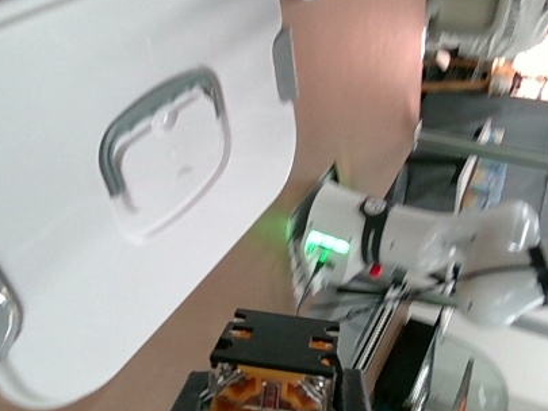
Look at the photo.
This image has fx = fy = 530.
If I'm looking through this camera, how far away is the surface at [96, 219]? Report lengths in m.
Approx. 0.323 m
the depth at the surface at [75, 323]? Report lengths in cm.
Approx. 32.4 cm
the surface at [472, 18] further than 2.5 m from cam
No
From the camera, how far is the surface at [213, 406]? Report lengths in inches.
Approx. 5.3 in
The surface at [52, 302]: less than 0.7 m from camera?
Yes
